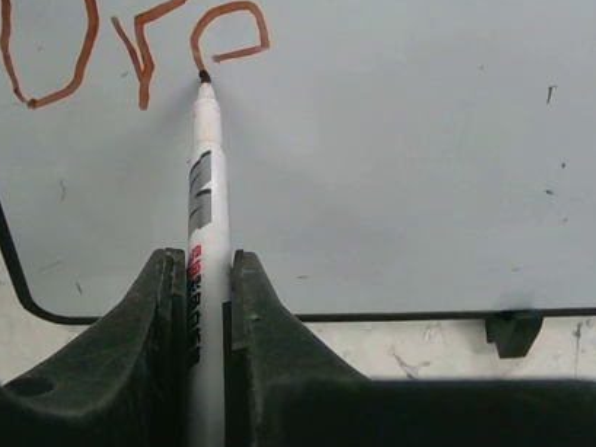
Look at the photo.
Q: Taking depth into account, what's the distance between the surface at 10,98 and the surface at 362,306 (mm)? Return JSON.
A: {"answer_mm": 171}
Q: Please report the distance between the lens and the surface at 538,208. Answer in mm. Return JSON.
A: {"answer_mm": 254}
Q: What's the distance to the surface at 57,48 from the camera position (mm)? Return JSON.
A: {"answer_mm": 184}
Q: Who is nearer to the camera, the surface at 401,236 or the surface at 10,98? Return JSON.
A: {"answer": "surface at 10,98"}
